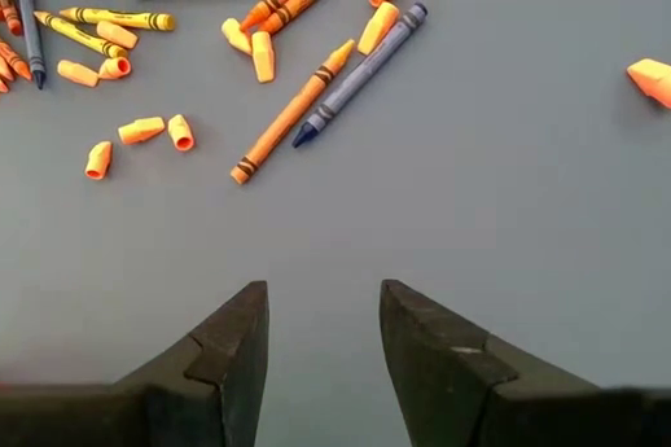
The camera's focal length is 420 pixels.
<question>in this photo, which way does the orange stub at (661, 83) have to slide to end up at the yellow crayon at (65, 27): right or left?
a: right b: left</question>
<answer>b: left</answer>
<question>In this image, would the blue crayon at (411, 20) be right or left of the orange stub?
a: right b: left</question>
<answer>b: left</answer>
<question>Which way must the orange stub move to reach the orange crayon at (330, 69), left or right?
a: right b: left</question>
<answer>b: left</answer>
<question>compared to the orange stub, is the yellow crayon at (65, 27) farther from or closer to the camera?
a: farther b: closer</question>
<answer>a: farther</answer>
